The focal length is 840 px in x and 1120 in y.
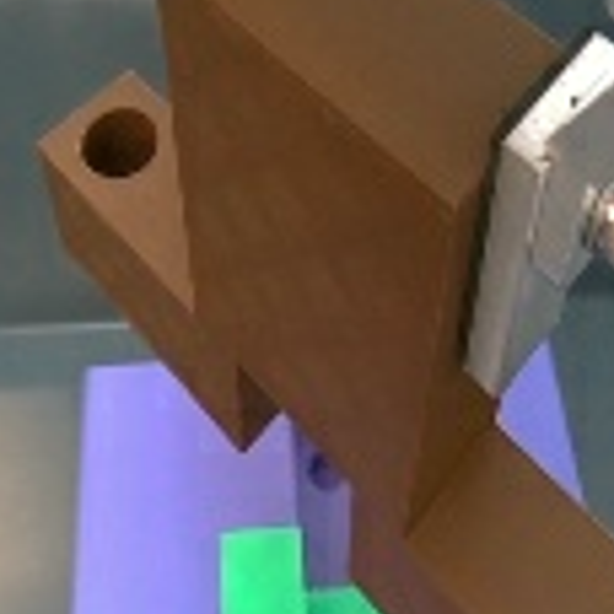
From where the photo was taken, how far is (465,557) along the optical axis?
0.162m

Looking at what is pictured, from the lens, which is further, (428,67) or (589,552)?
(589,552)

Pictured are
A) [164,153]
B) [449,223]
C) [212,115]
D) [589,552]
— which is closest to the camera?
[449,223]

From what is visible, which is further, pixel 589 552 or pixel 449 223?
pixel 589 552

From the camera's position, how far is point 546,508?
167mm

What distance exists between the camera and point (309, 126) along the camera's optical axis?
12.3 centimetres

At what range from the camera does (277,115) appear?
12.8 cm

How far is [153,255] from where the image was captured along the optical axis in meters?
0.199

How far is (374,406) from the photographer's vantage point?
145 mm

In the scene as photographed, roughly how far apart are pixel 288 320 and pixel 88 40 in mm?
287

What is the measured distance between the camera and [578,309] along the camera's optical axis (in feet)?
1.651

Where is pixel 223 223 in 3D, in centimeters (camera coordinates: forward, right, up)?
(15.7, -1.5, 1.1)

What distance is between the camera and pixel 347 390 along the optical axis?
15.0 cm

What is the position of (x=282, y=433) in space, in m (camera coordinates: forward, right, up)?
(0.395, -0.011, -0.045)

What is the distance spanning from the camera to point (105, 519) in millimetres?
373

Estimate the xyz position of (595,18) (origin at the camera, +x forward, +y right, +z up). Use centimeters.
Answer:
(41.8, 14.2, 10.6)

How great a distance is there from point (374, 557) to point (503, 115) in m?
0.084

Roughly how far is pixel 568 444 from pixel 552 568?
24.6 cm

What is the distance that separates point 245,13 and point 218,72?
11 millimetres

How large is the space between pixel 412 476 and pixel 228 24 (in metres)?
0.065

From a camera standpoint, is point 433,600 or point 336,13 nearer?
point 336,13

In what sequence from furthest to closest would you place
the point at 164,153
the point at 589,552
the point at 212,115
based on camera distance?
1. the point at 164,153
2. the point at 589,552
3. the point at 212,115
